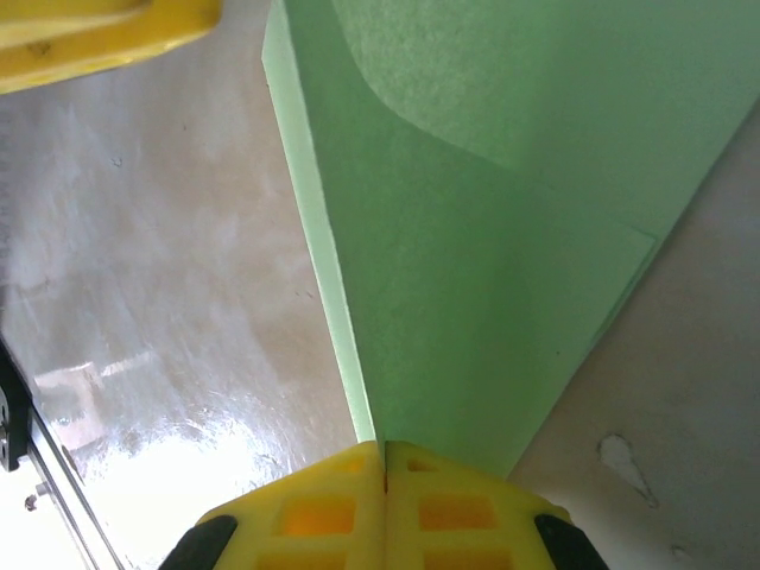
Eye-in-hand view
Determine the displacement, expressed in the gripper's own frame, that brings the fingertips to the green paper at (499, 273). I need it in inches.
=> right 0.8 in / up 1.6 in / forward 0.2 in
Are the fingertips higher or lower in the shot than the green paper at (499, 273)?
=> lower
